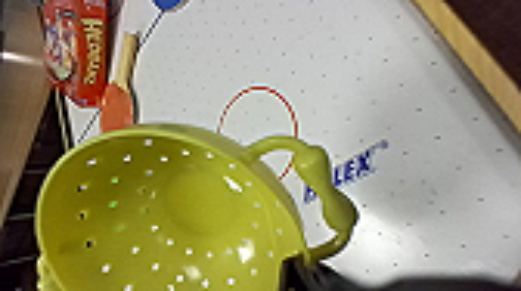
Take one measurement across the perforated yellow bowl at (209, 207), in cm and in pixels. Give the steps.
Physical size ~ 15.1 cm
Edge pixels: (38, 207), (351, 207)
Size in pixels = 351 - 38 = 313 px
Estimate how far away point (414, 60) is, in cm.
23.1
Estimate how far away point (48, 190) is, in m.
0.138
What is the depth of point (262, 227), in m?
0.147
